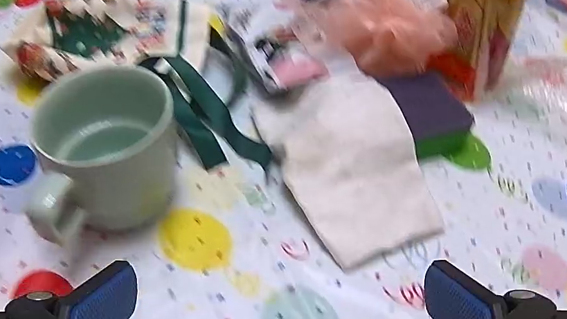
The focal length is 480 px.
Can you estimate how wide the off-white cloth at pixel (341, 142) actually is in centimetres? 9.0
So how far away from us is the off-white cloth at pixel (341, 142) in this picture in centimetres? 32.0
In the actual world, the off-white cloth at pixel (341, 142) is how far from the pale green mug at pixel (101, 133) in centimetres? 16.3
